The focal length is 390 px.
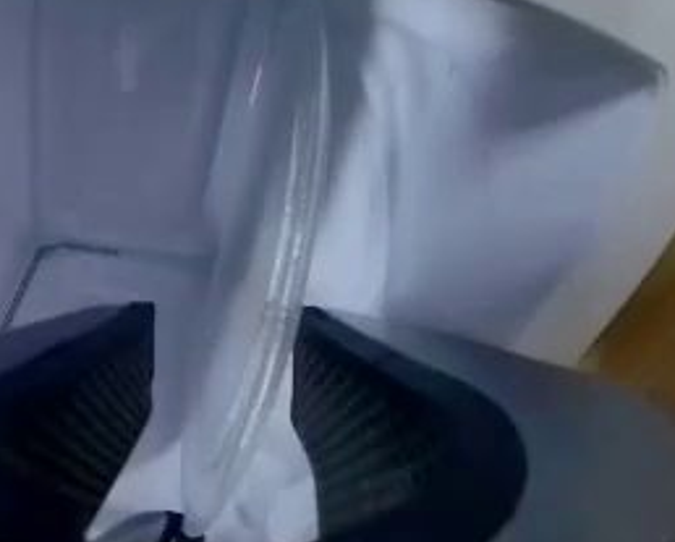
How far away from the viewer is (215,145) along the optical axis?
0.302 meters

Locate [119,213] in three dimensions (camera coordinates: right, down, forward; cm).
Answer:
(-19.6, -4.3, 32.4)

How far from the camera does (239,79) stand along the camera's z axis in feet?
0.852

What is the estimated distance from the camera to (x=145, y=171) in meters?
0.302

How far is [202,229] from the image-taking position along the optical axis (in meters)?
0.361

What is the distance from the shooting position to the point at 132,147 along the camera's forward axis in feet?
0.925

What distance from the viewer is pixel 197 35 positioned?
0.233 metres

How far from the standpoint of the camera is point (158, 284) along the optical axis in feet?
1.153

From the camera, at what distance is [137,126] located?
0.888 ft

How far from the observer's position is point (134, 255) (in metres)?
0.354
